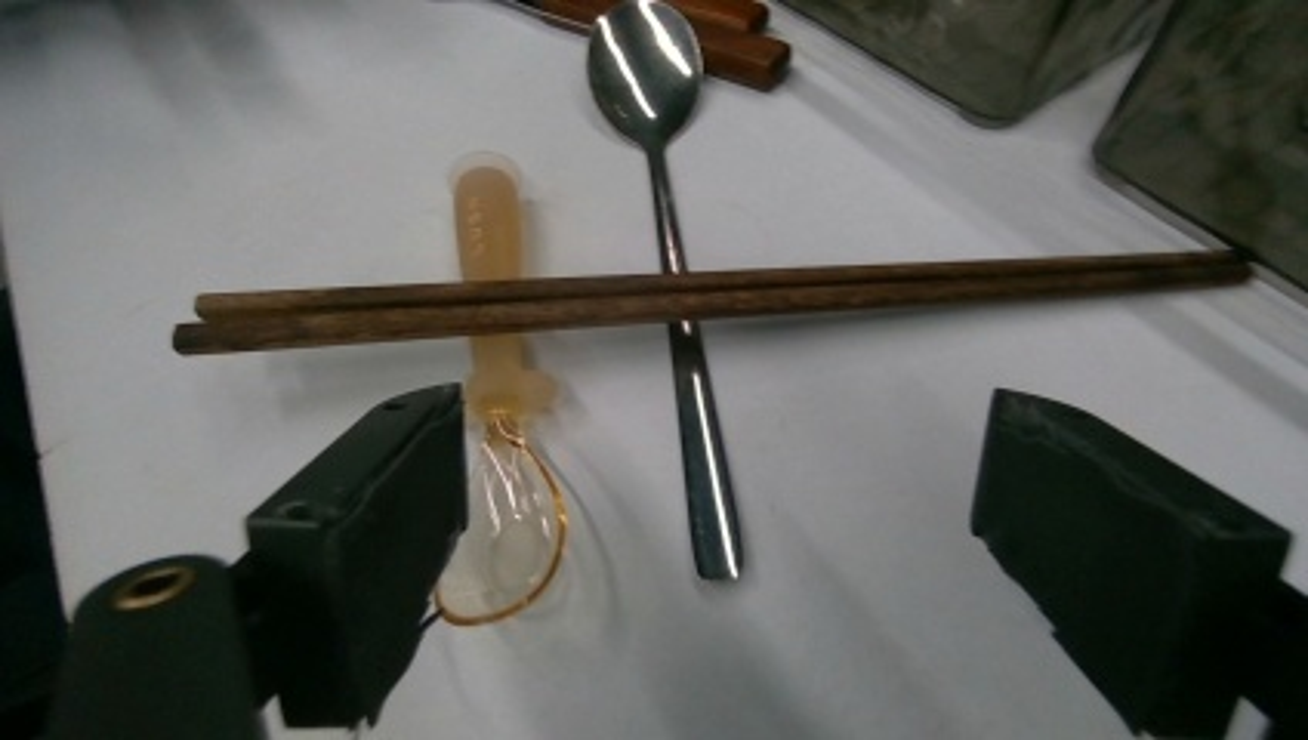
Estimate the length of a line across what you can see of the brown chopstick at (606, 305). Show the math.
Physical span ≈ 24.6 cm
Opposite edges: (179, 325), (1248, 276)
Span in the image = sqrt((1248 - 179)^2 + (325 - 276)^2) = 1070 px
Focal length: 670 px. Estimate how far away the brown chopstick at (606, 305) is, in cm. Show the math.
Distance from the camera = focal length * physical span / span in the image = 670 * 24.6 / 1070 = 15.4 cm
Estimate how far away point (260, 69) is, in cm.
25.5
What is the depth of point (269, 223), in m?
0.206
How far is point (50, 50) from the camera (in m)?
0.280
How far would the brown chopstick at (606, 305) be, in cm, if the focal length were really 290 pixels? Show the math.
Distance from the camera = focal length * physical span / span in the image = 290 * 24.6 / 1070 = 6.7 cm
